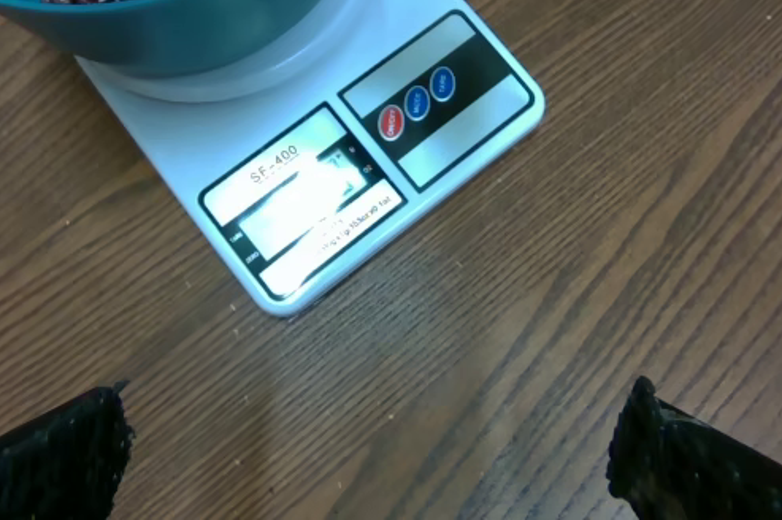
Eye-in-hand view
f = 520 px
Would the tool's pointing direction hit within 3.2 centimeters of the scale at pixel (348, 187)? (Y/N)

Y.

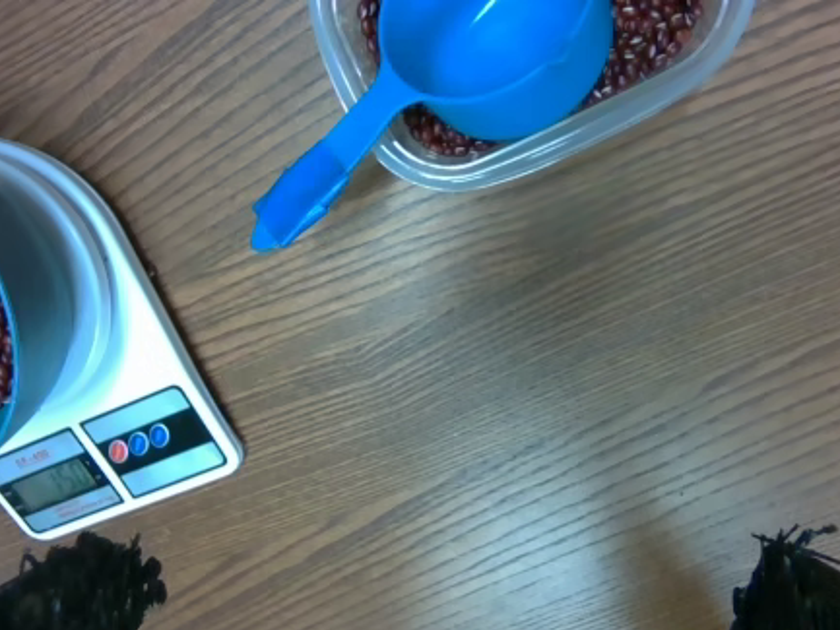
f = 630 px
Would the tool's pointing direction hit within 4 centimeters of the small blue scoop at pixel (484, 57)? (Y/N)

N.

